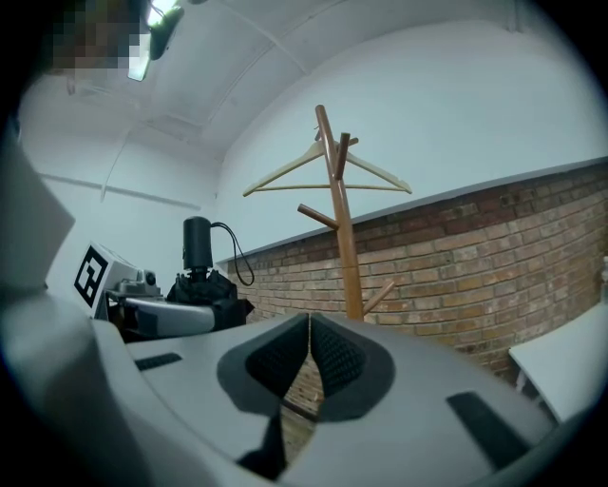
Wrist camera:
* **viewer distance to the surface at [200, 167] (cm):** 170
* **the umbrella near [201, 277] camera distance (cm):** 13
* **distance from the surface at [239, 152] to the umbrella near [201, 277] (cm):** 200
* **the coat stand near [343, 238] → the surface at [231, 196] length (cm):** 161
